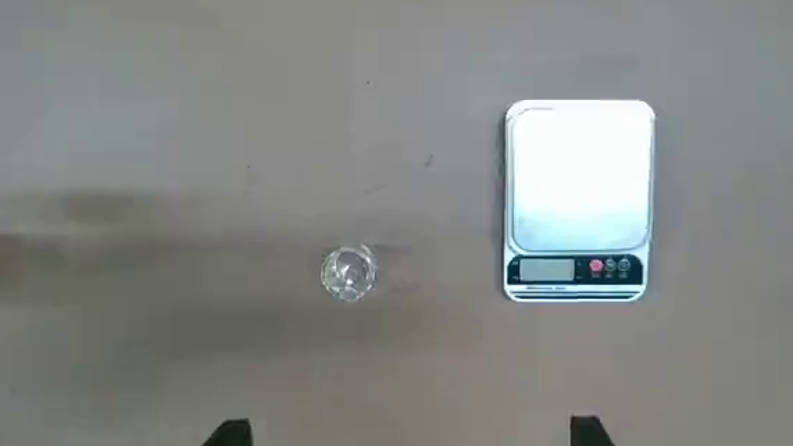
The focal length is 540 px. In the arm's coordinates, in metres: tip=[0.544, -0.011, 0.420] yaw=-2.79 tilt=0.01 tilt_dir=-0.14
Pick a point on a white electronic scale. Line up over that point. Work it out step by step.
White electronic scale: at (581, 182)
Where the gripper would land: (442, 240)
Gap right in the image ≈ 0.136 m
Gap up in the image ≈ 0.060 m
Image right, in the arm's axes = (cos(yaw), sin(yaw)) = (cos(-2.79), sin(-2.79)) = (-0.939, -0.344)
Image up, in the arm's axes = (-sin(yaw), cos(yaw)) = (0.344, -0.939)
Move = gap right × image right + gap up × image up = 0.136 × (-0.939, -0.344) + 0.060 × (0.344, -0.939) = (-0.107, -0.103) m
Goal = tip + move = (0.544, -0.011) + (-0.107, -0.103) = (0.437, -0.114) m
Distance to move = √((-0.107)² + (-0.103)²) = 0.149 m
Lined up to begin with (within 0.02 m)? 0.149 ≥ 0.02, so no
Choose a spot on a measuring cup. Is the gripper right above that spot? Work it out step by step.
Measuring cup: at (347, 273)
Where the gripper would land: (442, 240)
Gap right in the image ≈ -0.101 m
Gap up in the image ≈ -0.034 m
Image right, in the arm's axes = (cos(yaw), sin(yaw)) = (cos(-2.79), sin(-2.79)) = (-0.939, -0.344)
Image up, in the arm's axes = (-sin(yaw), cos(yaw)) = (0.344, -0.939)
Move = gap right × image right + gap up × image up = -0.101 × (-0.939, -0.344) + (-0.034) × (0.344, -0.939) = (0.083, 0.067) m
Goal = tip + move = (0.544, -0.011) + (0.083, 0.067) = (0.627, 0.056) m
Distance to move = √(0.083² + 0.067²) = 0.107 m
Lined up (within 0.02 m)? 0.107 ≥ 0.02, so no
